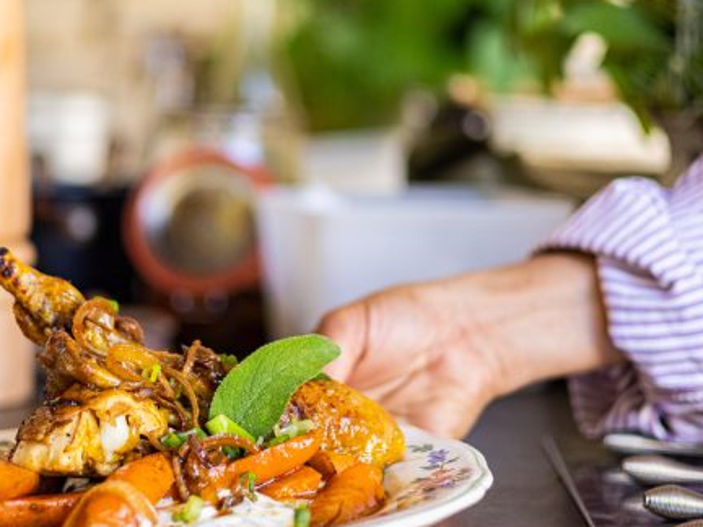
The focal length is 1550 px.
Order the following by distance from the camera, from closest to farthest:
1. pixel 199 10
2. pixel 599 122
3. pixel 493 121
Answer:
pixel 493 121
pixel 599 122
pixel 199 10

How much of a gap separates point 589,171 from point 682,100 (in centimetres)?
28

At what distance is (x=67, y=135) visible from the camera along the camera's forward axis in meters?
5.28

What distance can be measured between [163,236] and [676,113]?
586mm

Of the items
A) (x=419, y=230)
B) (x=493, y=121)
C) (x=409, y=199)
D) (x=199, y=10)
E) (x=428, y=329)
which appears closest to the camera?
(x=428, y=329)

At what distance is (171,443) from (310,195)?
2.95ft

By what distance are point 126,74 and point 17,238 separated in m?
4.78

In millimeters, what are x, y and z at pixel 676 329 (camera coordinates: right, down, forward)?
(207, 42, 1004)

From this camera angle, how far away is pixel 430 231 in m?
1.35

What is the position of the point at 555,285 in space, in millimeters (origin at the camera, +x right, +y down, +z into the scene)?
(136, 14, 1045)

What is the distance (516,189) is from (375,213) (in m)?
0.64

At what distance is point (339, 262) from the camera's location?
4.37ft

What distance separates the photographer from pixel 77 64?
19.1ft

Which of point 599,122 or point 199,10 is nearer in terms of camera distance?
point 599,122

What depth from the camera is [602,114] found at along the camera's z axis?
364cm

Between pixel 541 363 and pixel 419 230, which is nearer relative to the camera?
pixel 541 363

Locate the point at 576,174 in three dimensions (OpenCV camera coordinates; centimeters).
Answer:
(23, -9, 163)

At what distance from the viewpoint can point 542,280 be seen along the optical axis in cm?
105

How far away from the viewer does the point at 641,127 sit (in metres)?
1.46

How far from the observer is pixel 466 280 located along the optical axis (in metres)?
1.04

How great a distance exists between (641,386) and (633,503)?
8.7 inches

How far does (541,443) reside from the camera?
1.01 meters

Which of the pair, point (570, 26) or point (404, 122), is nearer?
point (570, 26)
